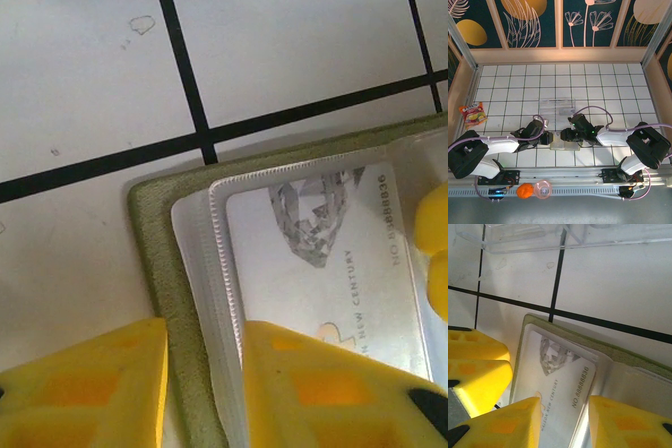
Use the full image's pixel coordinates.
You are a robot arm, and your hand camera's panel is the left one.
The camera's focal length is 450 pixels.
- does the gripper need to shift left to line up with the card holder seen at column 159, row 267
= yep
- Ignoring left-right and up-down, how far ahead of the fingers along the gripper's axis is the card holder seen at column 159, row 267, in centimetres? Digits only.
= 1.3
